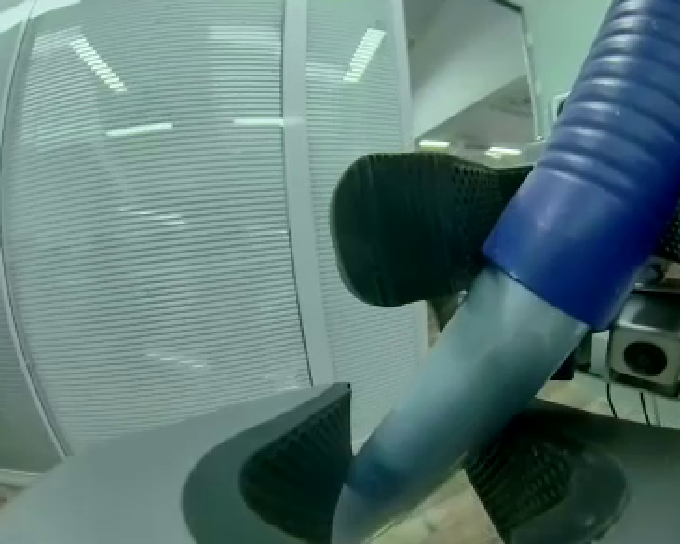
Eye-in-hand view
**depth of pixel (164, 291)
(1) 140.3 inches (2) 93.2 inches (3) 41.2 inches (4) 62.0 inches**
3

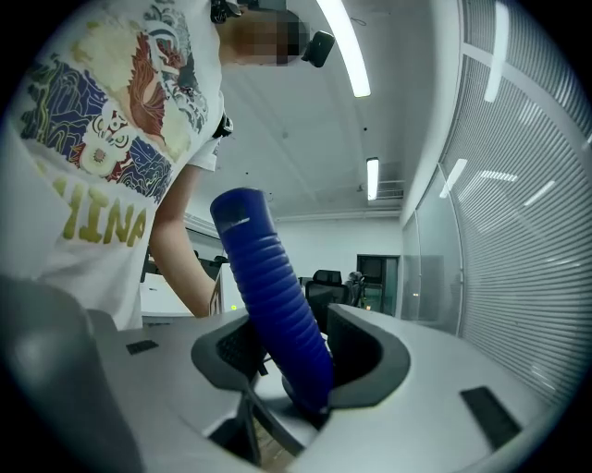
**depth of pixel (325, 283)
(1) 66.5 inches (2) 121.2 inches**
1

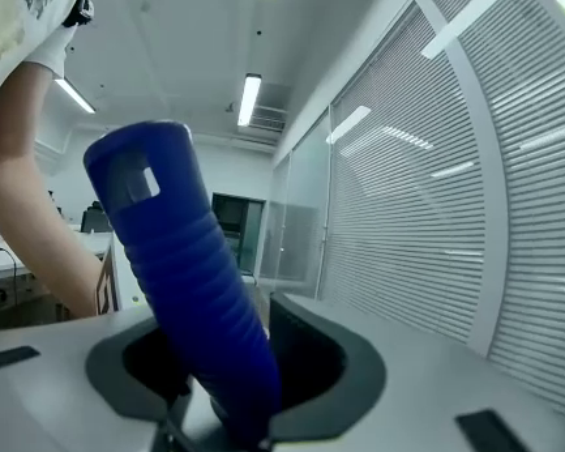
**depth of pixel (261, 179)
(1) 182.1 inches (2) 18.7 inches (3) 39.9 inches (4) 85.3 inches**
1

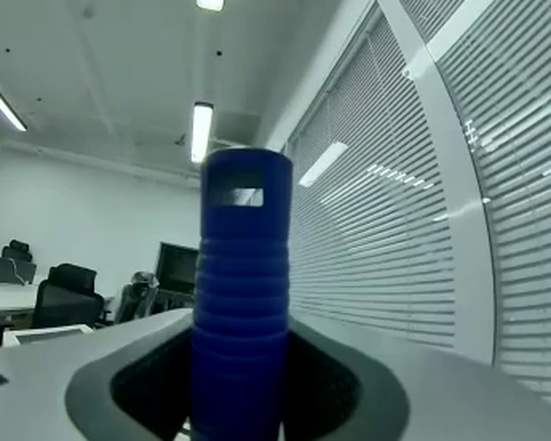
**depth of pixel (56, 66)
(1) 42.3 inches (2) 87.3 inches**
2

